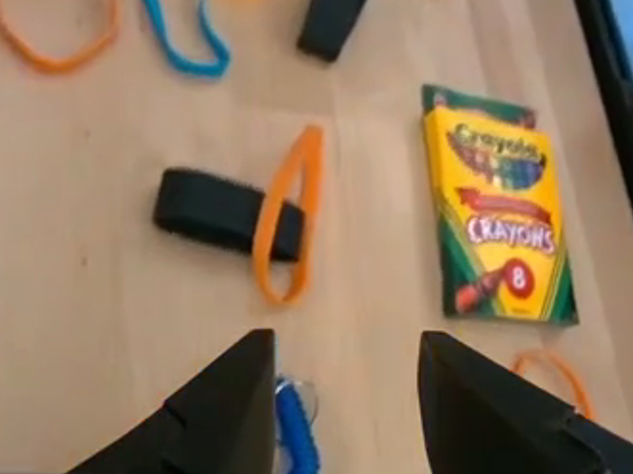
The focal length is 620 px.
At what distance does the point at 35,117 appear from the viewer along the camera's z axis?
211 millimetres

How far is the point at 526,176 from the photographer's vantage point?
30.1cm

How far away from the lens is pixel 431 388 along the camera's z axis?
0.321 feet

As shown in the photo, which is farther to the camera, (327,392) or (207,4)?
(207,4)

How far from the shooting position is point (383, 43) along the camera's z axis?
0.30 meters

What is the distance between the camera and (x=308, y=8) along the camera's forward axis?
0.28 meters

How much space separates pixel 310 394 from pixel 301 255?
5.2cm

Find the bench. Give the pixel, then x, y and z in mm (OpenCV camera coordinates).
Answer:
[31,358], at (-88, 38, 186)

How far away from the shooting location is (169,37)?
246 millimetres

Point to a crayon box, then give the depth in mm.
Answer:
(502, 203), 287 mm

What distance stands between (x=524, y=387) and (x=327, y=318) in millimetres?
158

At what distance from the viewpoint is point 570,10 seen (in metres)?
0.39

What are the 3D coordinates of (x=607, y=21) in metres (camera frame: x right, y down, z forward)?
(0.181, -0.134, 0.395)

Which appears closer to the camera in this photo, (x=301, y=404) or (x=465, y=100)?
(x=301, y=404)

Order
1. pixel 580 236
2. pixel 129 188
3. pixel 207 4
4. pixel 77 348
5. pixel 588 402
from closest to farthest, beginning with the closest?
pixel 77 348
pixel 129 188
pixel 207 4
pixel 588 402
pixel 580 236

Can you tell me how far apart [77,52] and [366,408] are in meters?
0.17

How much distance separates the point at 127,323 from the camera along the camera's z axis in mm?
203

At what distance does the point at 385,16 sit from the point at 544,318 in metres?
0.16

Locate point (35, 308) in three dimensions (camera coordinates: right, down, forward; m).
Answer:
(-0.089, 0.023, 0.191)
